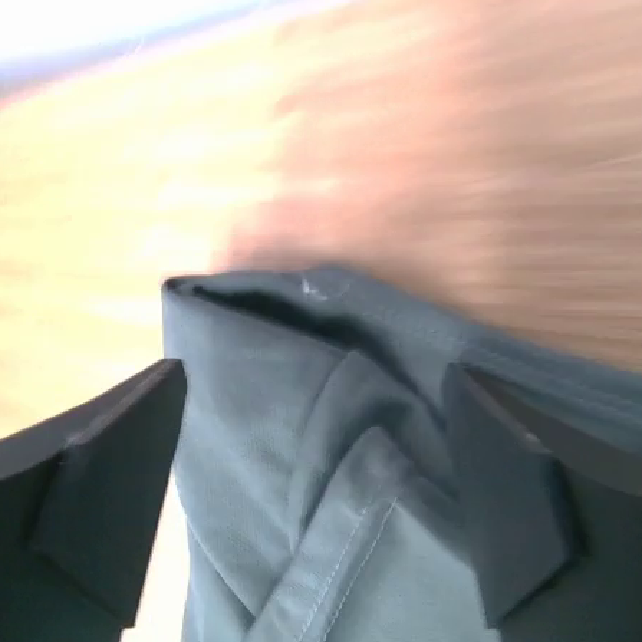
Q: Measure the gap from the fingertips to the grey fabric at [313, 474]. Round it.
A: 5 centimetres
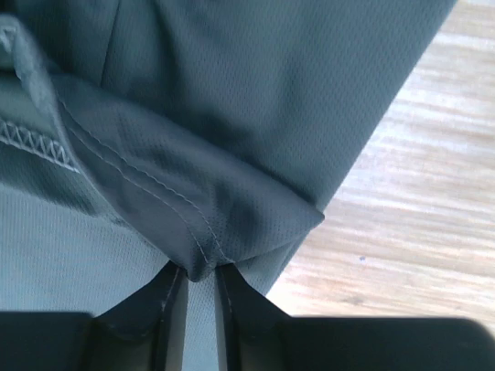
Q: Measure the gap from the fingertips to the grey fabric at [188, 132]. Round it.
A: 5 centimetres
